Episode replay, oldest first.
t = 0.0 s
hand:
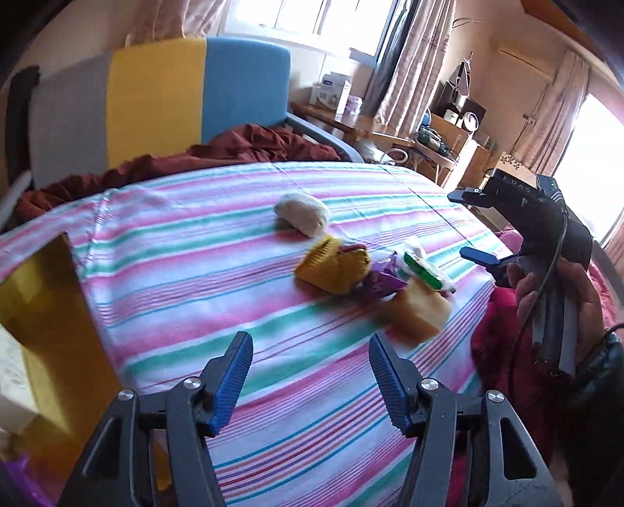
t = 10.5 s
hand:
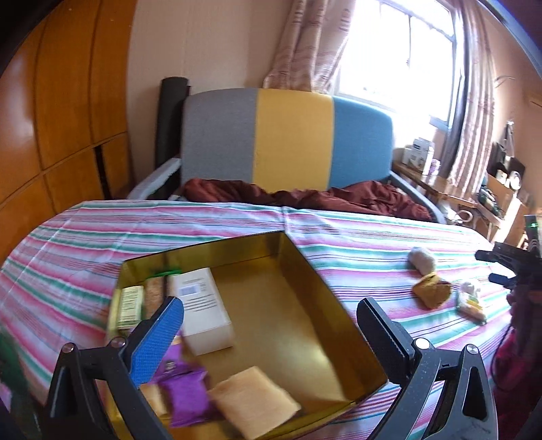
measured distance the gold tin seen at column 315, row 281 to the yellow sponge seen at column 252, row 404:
181 millimeters
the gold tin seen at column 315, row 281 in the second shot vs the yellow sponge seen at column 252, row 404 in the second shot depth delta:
137 millimeters
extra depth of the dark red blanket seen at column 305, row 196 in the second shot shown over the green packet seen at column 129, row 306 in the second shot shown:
318 millimeters
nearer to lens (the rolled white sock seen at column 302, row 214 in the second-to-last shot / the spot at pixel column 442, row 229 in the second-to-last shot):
the rolled white sock seen at column 302, row 214 in the second-to-last shot
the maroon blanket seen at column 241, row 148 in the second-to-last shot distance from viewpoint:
529 millimeters
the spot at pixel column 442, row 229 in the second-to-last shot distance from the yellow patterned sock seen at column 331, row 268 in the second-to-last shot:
359 millimeters
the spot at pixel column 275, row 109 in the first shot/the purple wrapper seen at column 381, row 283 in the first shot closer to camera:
the purple wrapper seen at column 381, row 283 in the first shot
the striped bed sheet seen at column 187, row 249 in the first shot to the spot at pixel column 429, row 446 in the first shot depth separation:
216 millimeters
